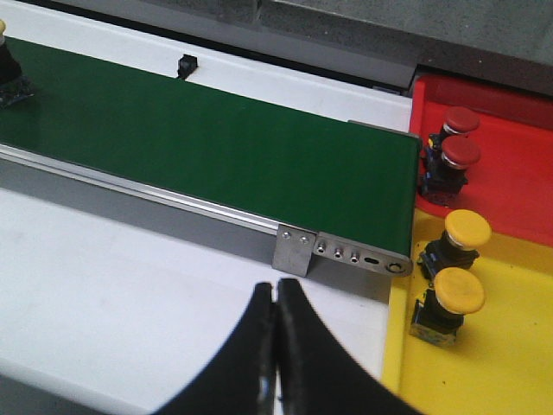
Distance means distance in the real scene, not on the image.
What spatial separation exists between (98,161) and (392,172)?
269mm

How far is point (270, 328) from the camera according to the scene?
88mm

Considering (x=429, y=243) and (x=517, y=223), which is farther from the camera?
(x=517, y=223)

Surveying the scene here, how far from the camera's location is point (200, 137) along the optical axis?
411mm

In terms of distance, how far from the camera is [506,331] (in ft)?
1.247

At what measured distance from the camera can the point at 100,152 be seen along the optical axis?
0.389 m

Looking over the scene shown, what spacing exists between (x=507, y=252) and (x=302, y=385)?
1.376 ft

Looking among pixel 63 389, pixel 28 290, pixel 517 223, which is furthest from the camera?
pixel 517 223

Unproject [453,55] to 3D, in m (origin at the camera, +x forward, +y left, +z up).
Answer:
(0.530, -0.222, 0.175)

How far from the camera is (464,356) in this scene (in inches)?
14.26

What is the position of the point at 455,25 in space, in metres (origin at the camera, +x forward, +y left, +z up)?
(0.546, -0.231, 0.218)

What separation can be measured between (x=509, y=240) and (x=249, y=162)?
26.2 centimetres

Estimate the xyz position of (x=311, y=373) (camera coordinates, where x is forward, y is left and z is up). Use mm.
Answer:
(71, -6, -29)

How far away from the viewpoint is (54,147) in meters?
0.389

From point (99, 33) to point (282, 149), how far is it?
0.400 metres

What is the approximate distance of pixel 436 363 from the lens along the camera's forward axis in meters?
0.356

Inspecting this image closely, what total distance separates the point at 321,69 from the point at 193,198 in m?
0.339

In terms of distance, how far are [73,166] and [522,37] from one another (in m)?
0.546

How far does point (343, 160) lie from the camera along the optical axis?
0.406 m

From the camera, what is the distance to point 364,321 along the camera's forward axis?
14.89 inches

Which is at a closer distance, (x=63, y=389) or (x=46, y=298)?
(x=63, y=389)

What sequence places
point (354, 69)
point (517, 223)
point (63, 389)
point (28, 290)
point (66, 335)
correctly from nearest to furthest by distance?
point (63, 389) → point (66, 335) → point (28, 290) → point (517, 223) → point (354, 69)

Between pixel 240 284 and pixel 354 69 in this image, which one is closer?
pixel 240 284
